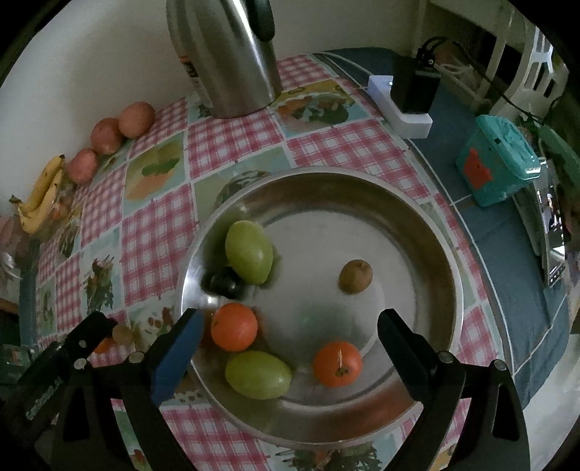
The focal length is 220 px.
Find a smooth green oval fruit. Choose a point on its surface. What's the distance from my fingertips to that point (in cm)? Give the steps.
Where the fingertips would meet: pixel (290, 310), depth ≈ 12.9 cm
Smooth green oval fruit: pixel (249, 252), depth ≈ 16.9 cm
Forward = object depth - fingertip depth = 16.9 - 12.9 = 4.0 cm
Right of the fingertips ≈ -3.1 cm
Down from the fingertips ≈ -3.4 cm
Straight-line distance = √(forward² + right² + down²) = √(4.0² + (-3.1)² + (-3.4)²) = 6.1 cm
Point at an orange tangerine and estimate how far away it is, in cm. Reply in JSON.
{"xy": [233, 326], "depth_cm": 15.3}
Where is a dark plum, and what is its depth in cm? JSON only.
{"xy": [222, 283], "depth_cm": 17.8}
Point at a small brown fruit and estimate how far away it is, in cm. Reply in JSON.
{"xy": [355, 275], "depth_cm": 16.0}
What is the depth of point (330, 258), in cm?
19.2
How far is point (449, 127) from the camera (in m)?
0.222
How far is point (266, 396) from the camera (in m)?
0.137
